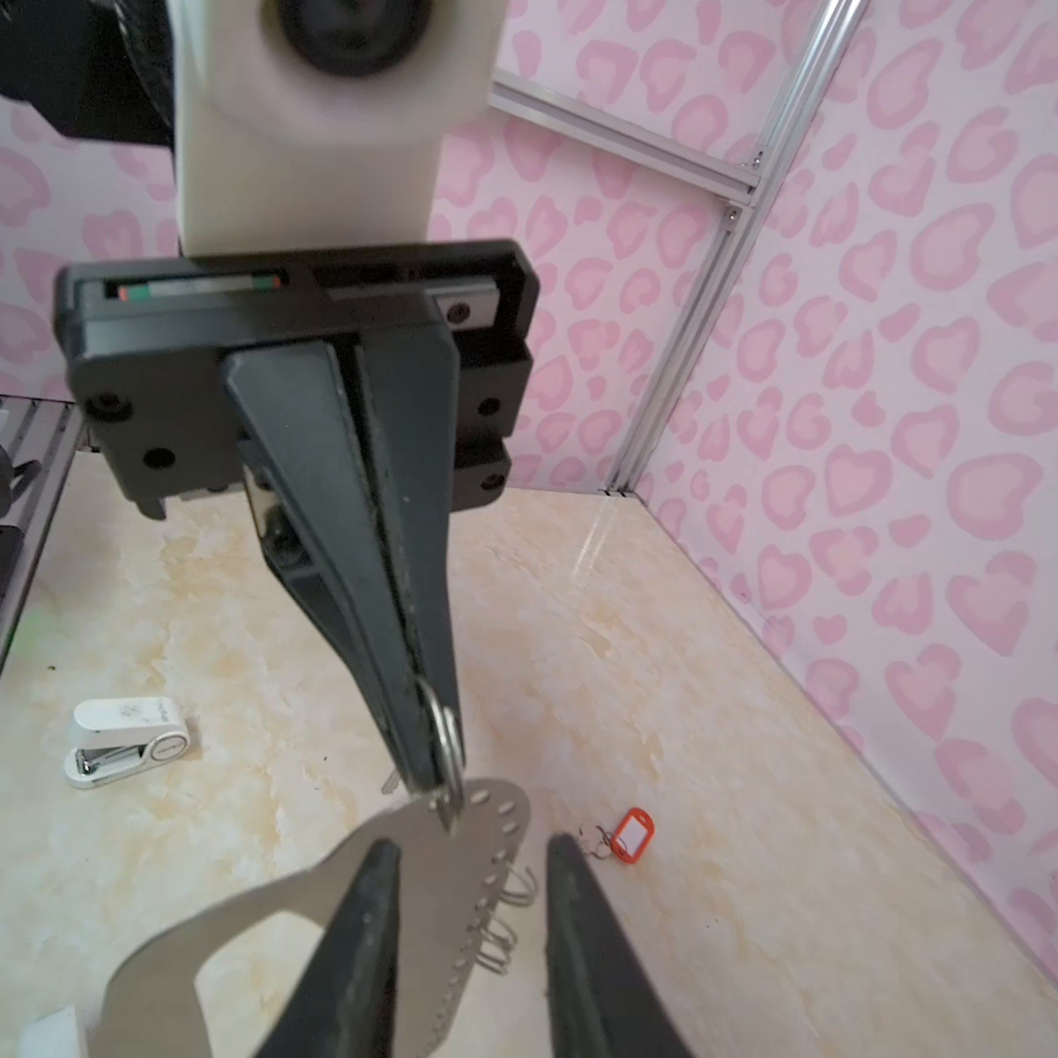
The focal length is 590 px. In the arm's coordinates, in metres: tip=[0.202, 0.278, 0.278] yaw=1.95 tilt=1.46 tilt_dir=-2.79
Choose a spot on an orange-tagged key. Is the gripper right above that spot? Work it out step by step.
Orange-tagged key: pixel (631, 839)
Where the gripper would land: below the image
Offset right in the image: about 0.200 m
Offset up in the image: about 0.192 m
Image right, in the arm's axes = (cos(yaw), sin(yaw)) = (cos(1.95), sin(1.95)) = (-0.370, 0.929)
Image up, in the arm's axes = (-sin(yaw), cos(yaw)) = (-0.929, -0.370)
Move = offset right * image right + offset up * image up = 0.200 * (-0.370, 0.929) + 0.192 * (-0.929, -0.370) = (-0.252, 0.115) m
Goal = tip + move = (0.202, 0.278) + (-0.252, 0.115) = (-0.050, 0.393) m
Length of the move = sqrt((-0.252)^2 + 0.115^2) = 0.277 m
Lined up (within 0.02 m)? 0.277 >= 0.02, so no
